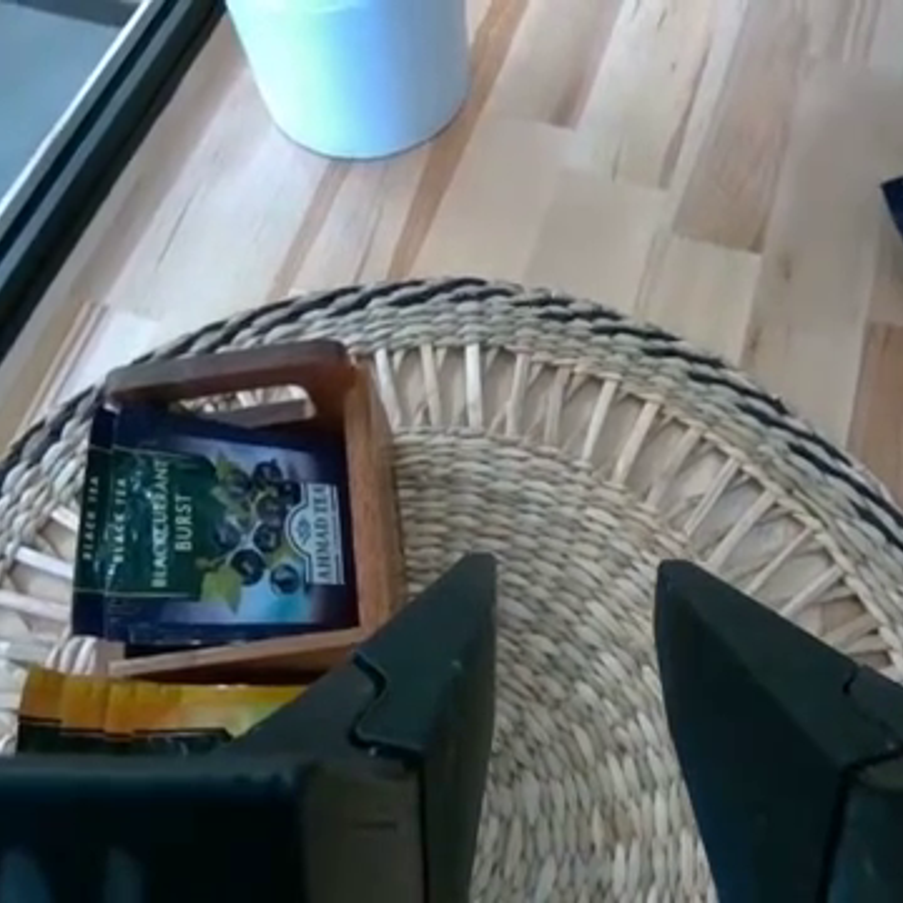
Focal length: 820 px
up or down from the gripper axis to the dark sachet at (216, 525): down
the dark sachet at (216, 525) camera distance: 230 millimeters
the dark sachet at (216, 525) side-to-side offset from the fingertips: left 96 millimeters
